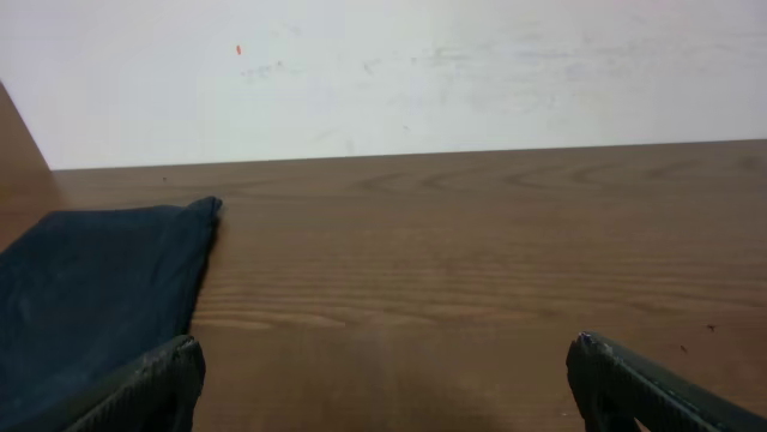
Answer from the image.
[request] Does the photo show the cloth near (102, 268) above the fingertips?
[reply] Yes.
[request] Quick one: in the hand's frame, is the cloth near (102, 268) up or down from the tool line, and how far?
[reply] Down 13.8 centimetres.
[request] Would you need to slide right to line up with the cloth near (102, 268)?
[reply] No.
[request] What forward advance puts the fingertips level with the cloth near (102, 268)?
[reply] 24.3 centimetres.
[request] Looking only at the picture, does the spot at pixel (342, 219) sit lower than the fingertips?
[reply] No.
